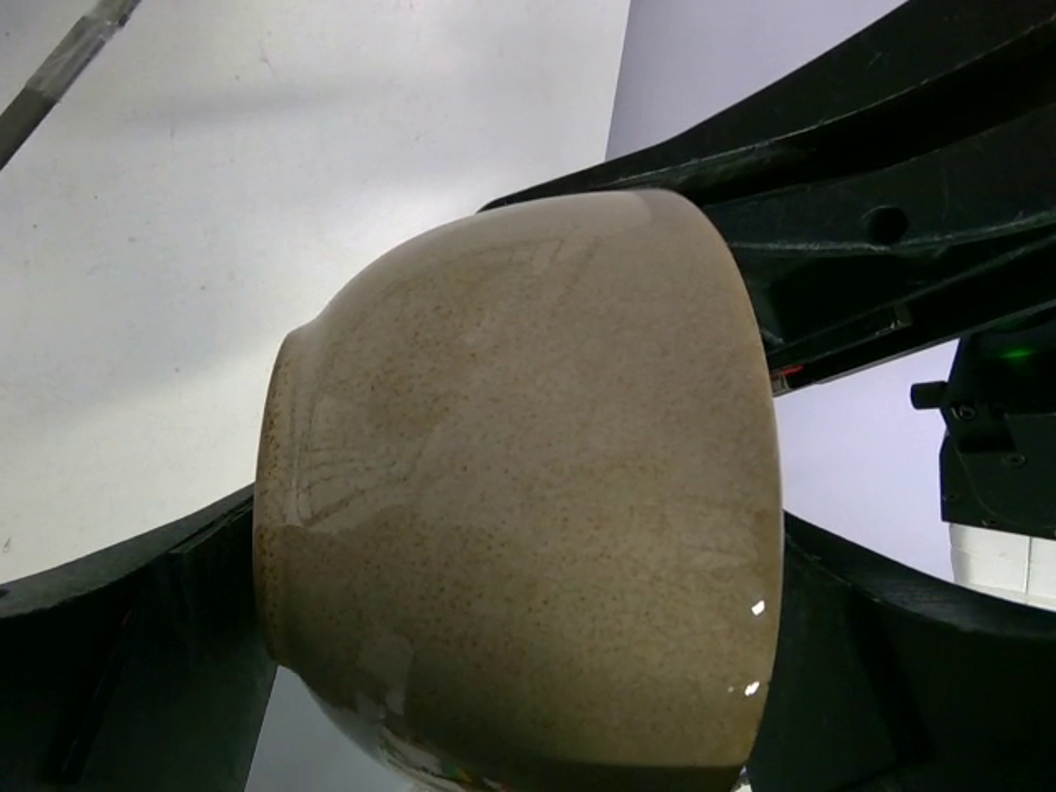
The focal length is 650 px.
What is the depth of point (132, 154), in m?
0.258
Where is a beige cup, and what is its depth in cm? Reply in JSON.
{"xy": [518, 548], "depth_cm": 7.6}
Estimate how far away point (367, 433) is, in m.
0.085
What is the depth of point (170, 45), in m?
0.254
